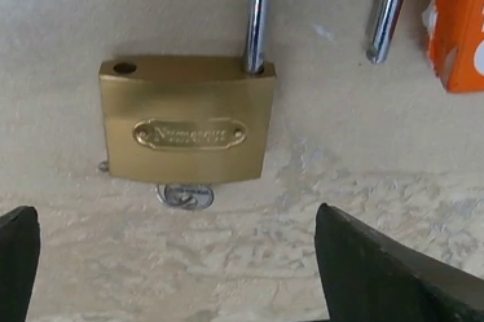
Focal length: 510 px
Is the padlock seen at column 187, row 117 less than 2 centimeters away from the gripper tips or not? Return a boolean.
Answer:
False
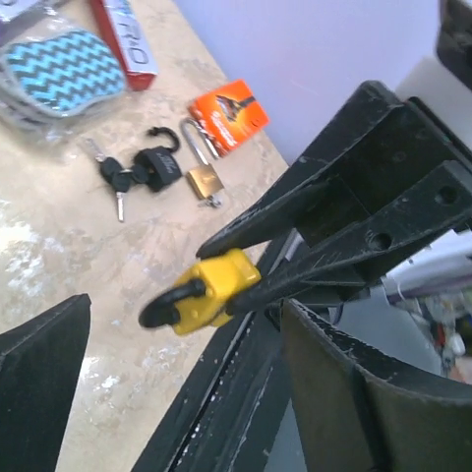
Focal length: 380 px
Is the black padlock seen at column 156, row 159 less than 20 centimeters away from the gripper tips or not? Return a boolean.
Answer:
False
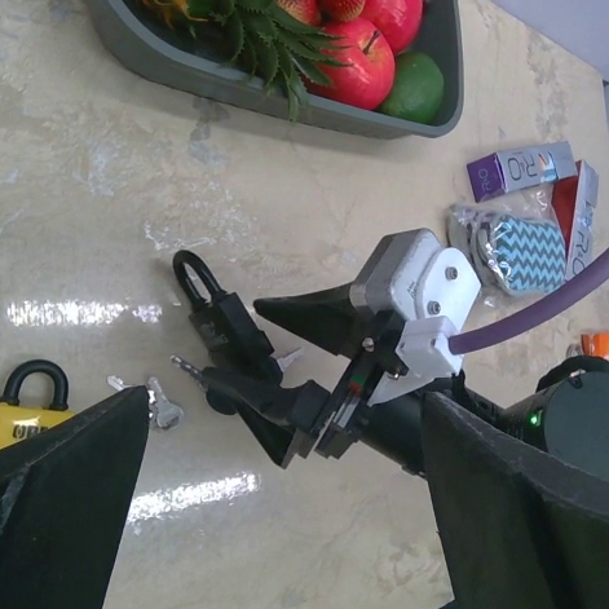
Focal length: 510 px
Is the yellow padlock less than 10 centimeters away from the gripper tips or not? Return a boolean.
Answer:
False
